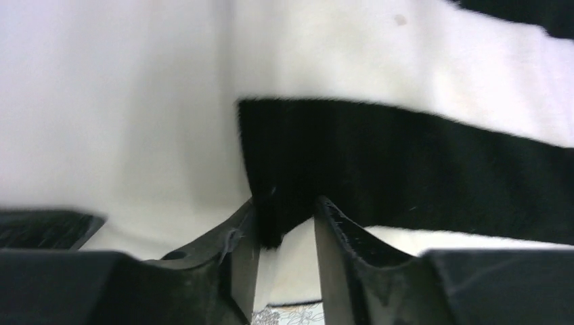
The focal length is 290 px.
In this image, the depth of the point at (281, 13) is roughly 0.144m.
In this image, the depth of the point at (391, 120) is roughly 0.167m.
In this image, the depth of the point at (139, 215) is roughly 0.159m.
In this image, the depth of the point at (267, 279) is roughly 0.170m.
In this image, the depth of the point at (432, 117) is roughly 0.168m.
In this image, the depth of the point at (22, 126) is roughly 0.135m.
